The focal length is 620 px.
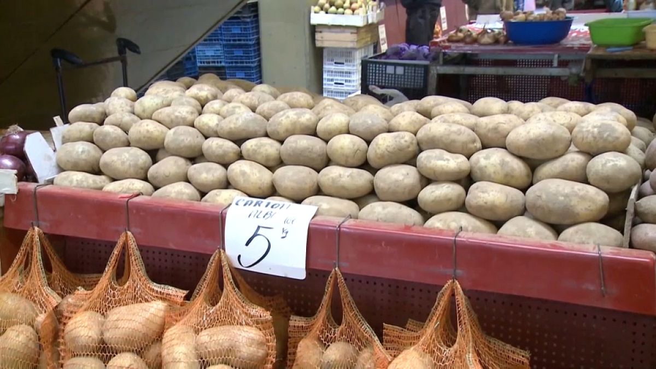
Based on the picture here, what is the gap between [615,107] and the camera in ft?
7.12

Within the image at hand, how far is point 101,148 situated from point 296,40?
4.97 meters

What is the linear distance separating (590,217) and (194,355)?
1.19m

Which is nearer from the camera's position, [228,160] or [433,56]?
[228,160]

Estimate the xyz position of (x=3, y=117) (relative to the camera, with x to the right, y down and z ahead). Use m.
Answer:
(-2.33, -0.48, 4.45)

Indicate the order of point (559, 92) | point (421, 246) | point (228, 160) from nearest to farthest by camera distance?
point (421, 246), point (228, 160), point (559, 92)

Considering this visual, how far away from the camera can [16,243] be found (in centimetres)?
232

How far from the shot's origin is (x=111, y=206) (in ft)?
6.74

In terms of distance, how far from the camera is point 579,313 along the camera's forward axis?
174cm

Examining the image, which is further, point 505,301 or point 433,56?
point 433,56

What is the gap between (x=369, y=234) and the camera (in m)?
1.75

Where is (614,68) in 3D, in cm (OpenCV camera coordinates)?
(197, -80, 427)

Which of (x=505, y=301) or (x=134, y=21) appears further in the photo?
(x=134, y=21)

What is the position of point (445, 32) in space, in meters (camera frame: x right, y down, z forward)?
(1.94, -2.50, 10.20)

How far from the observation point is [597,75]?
4332 mm

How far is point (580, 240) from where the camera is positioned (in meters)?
1.66

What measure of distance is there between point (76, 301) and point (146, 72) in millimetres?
3949

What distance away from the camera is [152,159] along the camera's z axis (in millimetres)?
2389

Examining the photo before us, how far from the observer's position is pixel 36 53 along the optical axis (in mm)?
4340

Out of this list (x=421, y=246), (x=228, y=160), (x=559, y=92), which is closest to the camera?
(x=421, y=246)

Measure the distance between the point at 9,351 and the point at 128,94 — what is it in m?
1.15

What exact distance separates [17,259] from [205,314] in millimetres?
740

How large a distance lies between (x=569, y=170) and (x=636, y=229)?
265mm
